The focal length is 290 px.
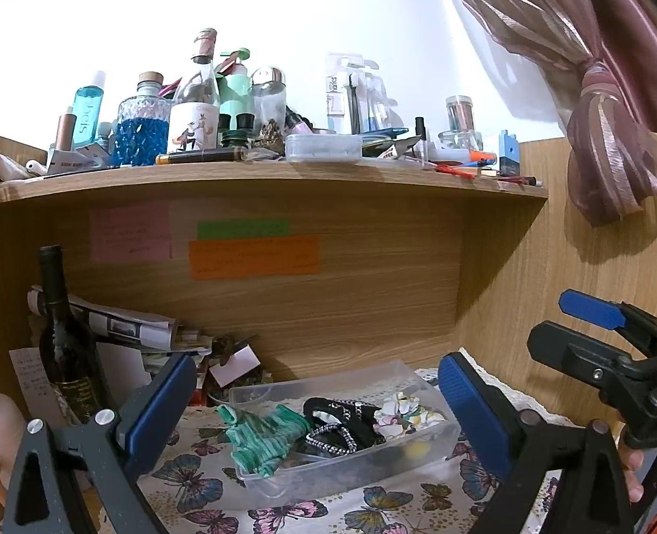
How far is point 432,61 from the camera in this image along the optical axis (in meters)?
0.51

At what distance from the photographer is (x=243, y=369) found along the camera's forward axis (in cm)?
39.9

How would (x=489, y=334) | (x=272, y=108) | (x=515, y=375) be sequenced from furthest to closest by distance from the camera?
(x=489, y=334) > (x=515, y=375) > (x=272, y=108)

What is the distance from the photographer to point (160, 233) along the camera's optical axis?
396 millimetres

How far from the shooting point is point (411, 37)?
486 mm

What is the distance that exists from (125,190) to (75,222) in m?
0.24

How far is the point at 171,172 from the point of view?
204 millimetres

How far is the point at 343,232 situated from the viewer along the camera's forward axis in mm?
494

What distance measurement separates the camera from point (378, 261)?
20.66 inches

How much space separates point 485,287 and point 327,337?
322 mm

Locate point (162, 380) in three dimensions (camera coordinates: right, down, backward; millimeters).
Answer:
(-55, 38, -81)

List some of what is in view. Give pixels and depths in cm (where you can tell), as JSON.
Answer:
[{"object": "butterfly-print cloth", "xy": [318, 526]}, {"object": "clear plastic bin", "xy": [266, 480]}, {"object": "white floral fabric", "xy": [406, 411], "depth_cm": 31.7}]

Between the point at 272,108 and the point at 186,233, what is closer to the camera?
the point at 272,108

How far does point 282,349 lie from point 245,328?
2.97 inches

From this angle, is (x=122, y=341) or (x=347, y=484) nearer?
(x=347, y=484)

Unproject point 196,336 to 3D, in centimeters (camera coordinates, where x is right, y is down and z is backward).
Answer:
(-19.6, 10.3, -39.7)

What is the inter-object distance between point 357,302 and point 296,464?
324mm

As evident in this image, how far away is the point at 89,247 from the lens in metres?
0.35
